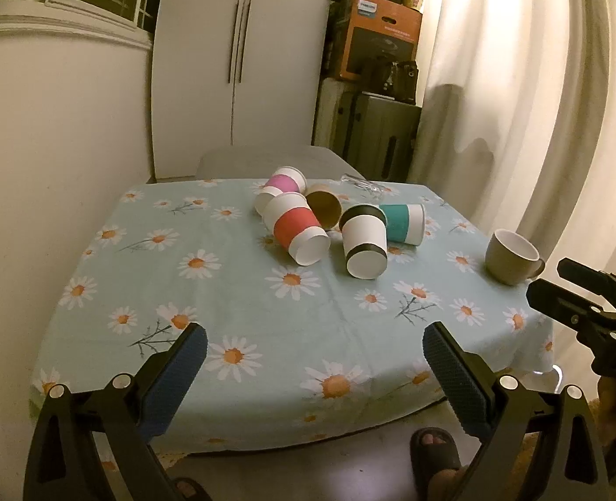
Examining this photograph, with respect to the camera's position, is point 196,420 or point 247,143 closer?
point 196,420

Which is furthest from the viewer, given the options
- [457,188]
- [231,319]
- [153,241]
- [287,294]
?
[457,188]

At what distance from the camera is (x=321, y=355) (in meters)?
0.257

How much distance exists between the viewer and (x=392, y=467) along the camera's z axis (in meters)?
0.454

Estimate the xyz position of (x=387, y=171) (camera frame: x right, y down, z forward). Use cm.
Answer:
(39.8, -39.7, 127.7)

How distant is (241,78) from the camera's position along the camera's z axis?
1276 millimetres

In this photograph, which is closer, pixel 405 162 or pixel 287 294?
pixel 287 294

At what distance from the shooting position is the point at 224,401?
205mm

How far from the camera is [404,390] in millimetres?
262

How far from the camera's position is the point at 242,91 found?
1.326 m

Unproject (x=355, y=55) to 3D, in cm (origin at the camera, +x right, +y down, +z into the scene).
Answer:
(23.3, -98.9, 110.6)

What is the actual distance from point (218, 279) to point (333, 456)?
0.481 m

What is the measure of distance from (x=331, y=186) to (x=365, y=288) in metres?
0.208

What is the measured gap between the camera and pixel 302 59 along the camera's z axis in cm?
128.7

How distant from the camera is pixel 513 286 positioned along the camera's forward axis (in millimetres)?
375

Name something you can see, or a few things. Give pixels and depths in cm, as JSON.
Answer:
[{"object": "beige mug", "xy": [513, 256], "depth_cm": 34.4}, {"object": "red-banded cup", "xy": [297, 234], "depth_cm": 34.9}, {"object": "pink cup", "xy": [281, 184], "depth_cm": 45.3}, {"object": "teal cup", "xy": [403, 223], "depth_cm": 41.1}, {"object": "daisy tablecloth", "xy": [237, 290], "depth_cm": 31.9}, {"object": "black-banded white cup", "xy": [364, 241], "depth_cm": 34.3}]

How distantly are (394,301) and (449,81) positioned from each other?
1144 mm

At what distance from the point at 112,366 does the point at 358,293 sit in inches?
11.87
